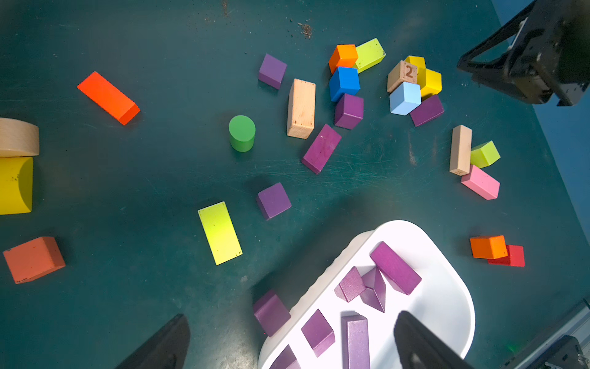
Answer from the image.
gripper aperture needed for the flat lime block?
Maybe 3 cm.
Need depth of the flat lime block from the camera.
Estimated at 22 cm.
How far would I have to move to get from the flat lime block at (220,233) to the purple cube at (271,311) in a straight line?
Around 9 cm, point to point.
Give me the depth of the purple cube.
It's roughly 21 cm from the lens.
